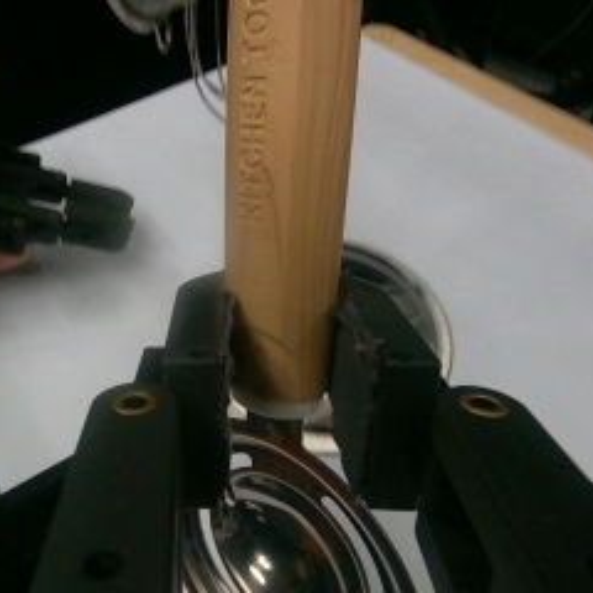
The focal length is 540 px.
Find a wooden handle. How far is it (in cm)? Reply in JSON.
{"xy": [292, 35], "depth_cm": 8.3}
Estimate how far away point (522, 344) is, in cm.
29.6
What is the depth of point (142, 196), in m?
0.405
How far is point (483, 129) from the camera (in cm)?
41.5
